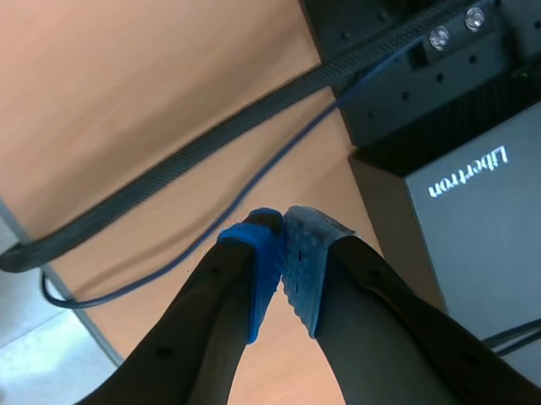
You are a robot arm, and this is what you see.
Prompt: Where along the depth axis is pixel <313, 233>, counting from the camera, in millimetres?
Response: 110

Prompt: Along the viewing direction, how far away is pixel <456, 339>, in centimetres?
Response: 7.2

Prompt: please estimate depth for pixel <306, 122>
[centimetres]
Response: 31.7

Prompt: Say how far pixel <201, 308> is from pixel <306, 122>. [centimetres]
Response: 25.4

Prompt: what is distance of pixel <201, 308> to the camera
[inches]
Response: 3.1

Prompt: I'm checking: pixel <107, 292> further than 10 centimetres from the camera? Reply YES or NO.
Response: YES

